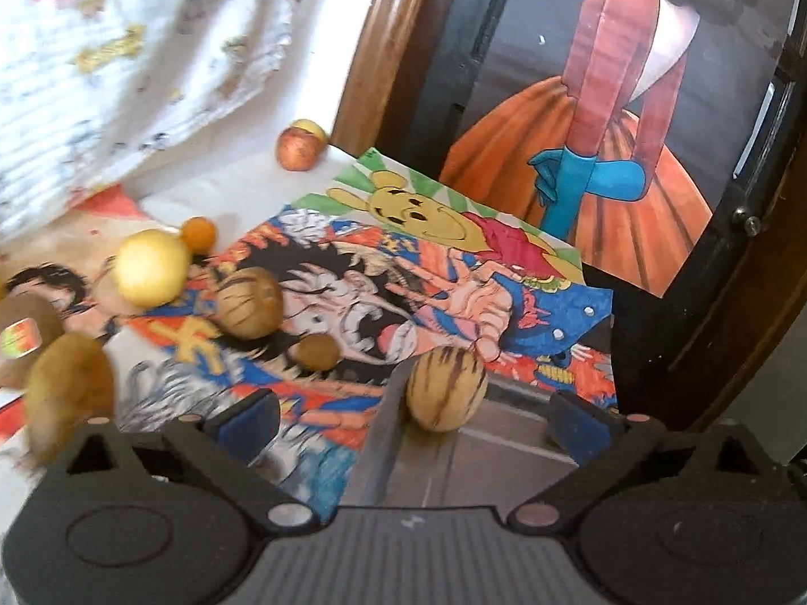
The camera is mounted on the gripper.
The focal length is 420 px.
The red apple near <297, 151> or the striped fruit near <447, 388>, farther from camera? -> red apple
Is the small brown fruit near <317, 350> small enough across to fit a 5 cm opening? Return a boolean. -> True
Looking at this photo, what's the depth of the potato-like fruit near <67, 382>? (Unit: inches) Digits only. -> 5.4
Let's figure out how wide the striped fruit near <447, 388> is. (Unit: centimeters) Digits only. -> 4.9
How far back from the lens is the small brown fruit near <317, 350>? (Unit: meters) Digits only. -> 0.261
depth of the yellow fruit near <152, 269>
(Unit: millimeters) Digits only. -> 236
